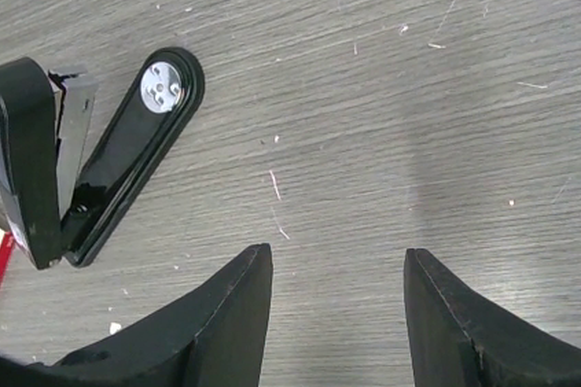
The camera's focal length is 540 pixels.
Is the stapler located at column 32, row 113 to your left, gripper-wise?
yes

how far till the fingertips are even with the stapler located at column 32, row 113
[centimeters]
roughly 9.1cm

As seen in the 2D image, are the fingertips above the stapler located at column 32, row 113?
no

